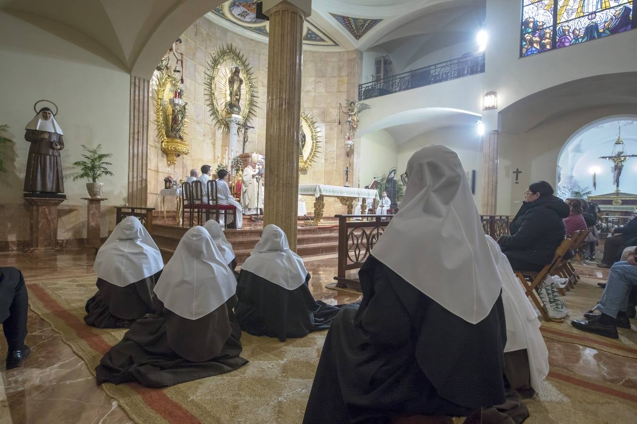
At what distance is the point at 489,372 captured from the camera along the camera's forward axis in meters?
1.28

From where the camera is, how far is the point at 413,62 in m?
17.1

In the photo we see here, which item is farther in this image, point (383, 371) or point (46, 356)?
point (46, 356)

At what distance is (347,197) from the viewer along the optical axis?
30.9ft

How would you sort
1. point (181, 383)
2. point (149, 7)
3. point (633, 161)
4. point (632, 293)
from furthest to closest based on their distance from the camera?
point (633, 161) → point (149, 7) → point (632, 293) → point (181, 383)

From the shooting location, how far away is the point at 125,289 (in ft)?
10.4

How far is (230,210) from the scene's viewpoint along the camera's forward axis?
7.55m

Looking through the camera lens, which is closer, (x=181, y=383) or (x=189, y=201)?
(x=181, y=383)

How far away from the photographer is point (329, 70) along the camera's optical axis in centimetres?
1482

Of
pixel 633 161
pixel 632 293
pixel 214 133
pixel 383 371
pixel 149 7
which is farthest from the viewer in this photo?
pixel 633 161

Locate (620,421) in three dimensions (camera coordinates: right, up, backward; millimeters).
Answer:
(1677, -1166, -1980)

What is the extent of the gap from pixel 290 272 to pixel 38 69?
25.0ft

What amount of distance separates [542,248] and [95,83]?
8.99 meters

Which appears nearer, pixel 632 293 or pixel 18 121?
pixel 632 293

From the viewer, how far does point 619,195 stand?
15.1 m

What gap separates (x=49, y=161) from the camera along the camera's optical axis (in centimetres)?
689

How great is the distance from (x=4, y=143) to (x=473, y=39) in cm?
1615

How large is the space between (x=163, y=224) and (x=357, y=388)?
277 inches

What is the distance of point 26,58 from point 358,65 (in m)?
11.1

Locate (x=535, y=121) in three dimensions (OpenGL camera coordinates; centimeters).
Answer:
(739, 308, -1215)

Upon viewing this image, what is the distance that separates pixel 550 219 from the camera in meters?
3.59

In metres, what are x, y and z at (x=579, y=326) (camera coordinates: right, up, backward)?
(2.55, -1.12, -3.48)

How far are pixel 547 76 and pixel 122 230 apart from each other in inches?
444
